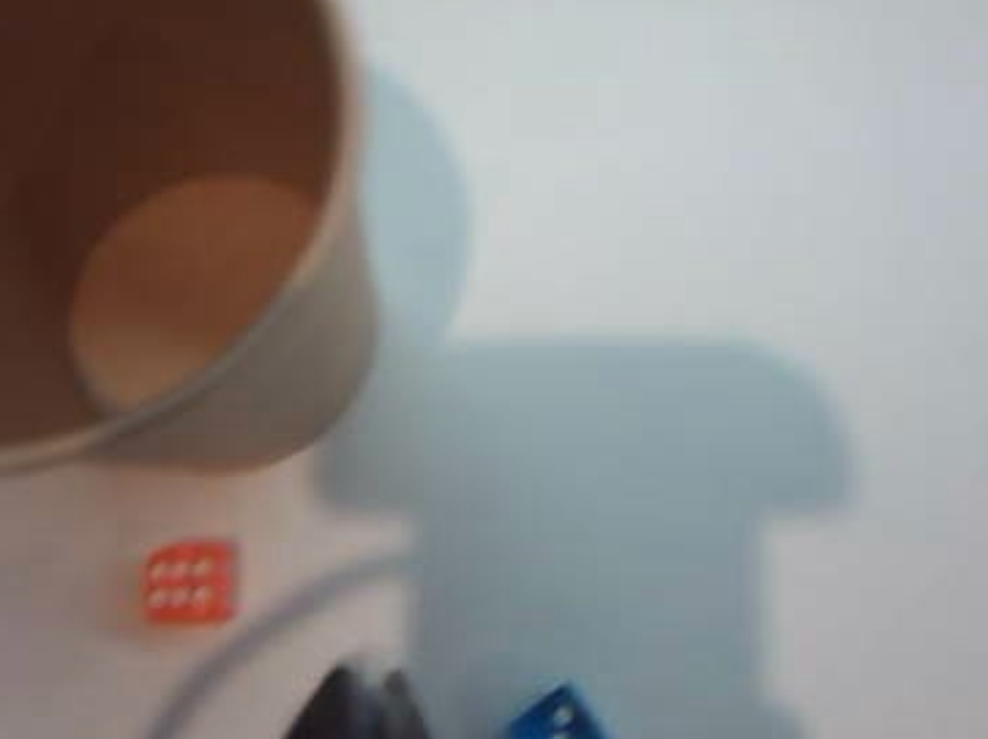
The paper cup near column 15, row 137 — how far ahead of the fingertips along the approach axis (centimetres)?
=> About 9.9 centimetres.
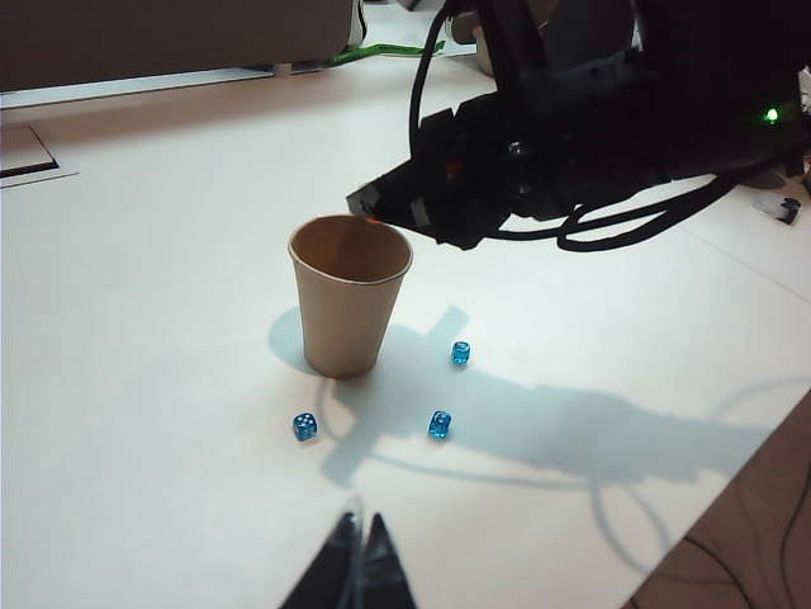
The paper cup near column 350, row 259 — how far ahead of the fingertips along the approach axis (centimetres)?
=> About 29.5 centimetres.
